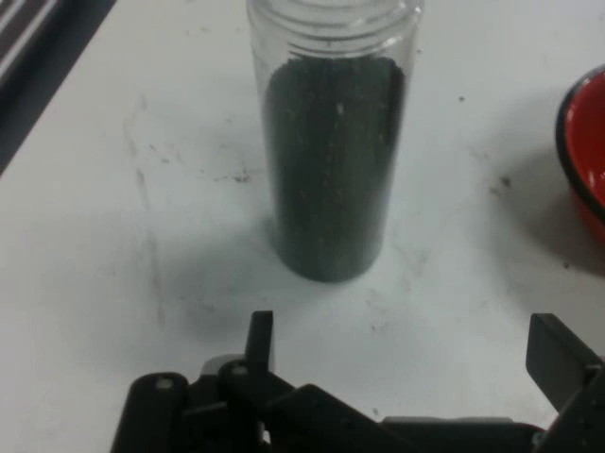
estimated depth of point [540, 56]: 43 cm.
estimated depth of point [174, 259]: 34 cm.
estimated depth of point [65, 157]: 39 cm.
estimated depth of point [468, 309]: 32 cm.
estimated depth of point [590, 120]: 34 cm.
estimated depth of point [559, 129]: 31 cm.
